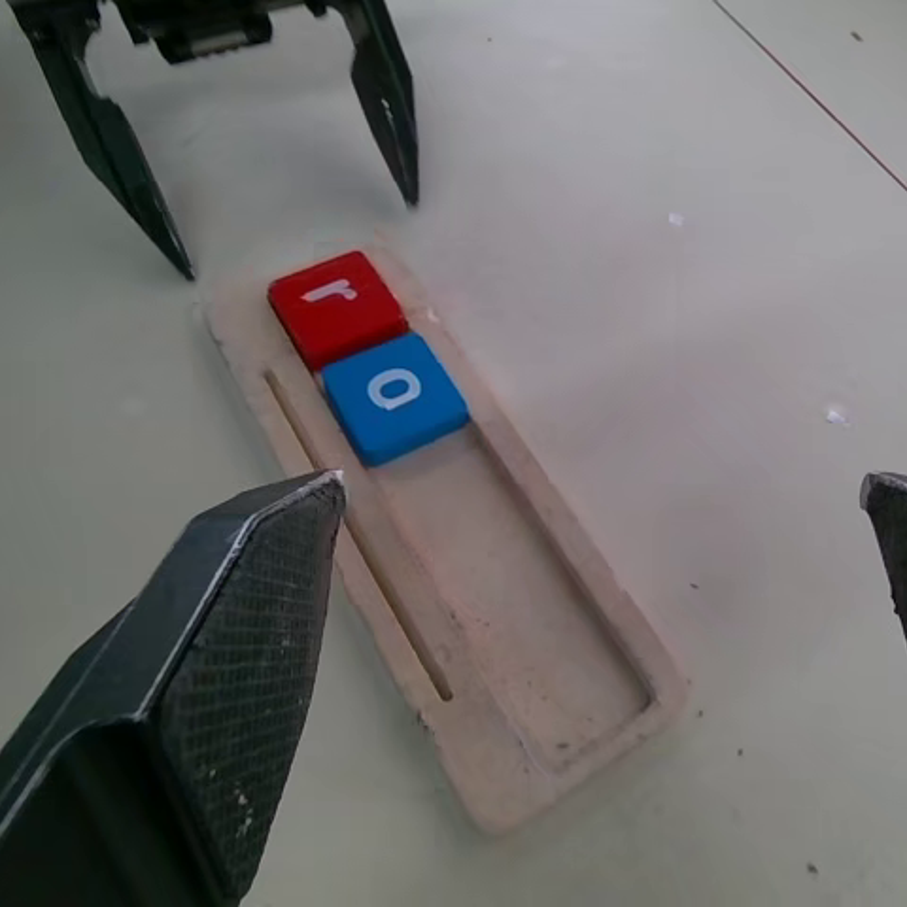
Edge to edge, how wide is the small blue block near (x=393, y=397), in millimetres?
33 mm, roughly.
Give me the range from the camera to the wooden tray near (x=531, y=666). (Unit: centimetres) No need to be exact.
Maybe 18 cm.
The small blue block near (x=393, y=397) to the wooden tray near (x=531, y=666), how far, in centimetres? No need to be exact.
Best guess: 8 cm.
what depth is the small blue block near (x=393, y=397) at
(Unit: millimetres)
Depth: 207 mm.
